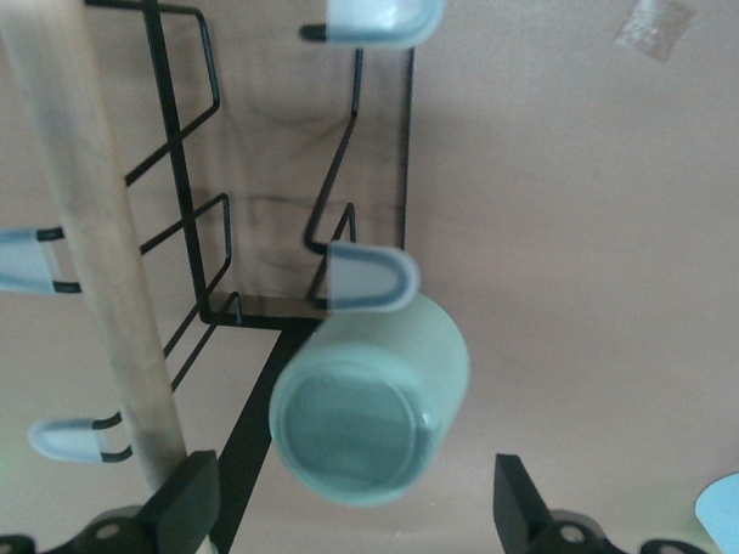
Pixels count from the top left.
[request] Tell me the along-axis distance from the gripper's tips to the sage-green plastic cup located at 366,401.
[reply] 5 mm.
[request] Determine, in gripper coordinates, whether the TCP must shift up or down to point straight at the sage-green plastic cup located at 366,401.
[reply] Up.
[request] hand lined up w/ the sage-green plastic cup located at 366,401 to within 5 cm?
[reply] Yes.
